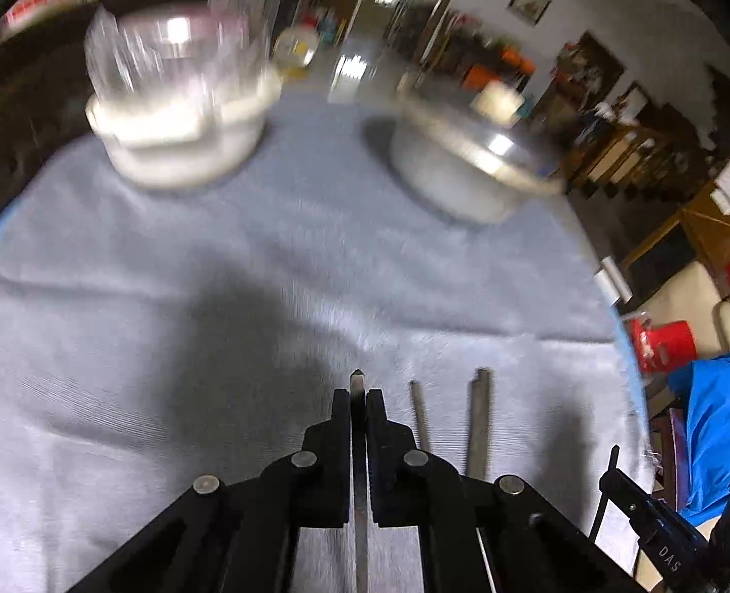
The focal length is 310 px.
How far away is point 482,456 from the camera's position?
199mm

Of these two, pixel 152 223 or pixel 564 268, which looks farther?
pixel 564 268

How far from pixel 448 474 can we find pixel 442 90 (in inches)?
14.22

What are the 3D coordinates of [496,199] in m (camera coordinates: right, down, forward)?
(0.145, -0.109, 0.313)

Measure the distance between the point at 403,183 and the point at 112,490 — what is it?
0.390 m

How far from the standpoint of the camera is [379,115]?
440 millimetres

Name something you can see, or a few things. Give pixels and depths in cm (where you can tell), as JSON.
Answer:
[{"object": "white bowl", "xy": [176, 139], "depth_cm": 18.6}, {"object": "lidded steel pot", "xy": [475, 174], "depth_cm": 28.9}, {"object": "thin metal utensil", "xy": [357, 384]}]

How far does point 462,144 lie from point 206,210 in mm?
238

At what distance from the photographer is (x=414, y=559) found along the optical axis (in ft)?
0.478

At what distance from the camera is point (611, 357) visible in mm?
331

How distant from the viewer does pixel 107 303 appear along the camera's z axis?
16.6cm

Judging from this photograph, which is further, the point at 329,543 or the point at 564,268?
the point at 564,268

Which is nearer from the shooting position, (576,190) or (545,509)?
(545,509)

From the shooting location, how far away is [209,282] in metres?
0.203

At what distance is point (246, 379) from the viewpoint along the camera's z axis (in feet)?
0.587

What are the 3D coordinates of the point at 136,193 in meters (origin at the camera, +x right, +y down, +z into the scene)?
(-0.210, -0.101, 0.220)

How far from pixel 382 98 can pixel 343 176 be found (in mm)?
2251

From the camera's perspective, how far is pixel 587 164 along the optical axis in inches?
86.90
